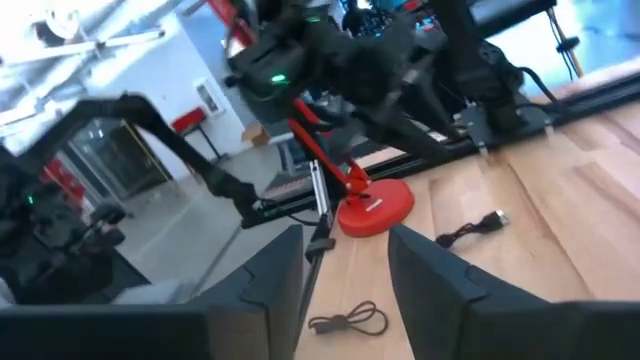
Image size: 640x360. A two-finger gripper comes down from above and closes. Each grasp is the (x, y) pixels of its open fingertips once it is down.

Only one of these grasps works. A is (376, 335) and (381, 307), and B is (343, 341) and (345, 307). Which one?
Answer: B

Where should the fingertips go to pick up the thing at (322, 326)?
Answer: [[332, 339], [339, 312]]

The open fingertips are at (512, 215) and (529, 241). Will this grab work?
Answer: No

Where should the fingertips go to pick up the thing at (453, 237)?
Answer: [[434, 238], [473, 244]]

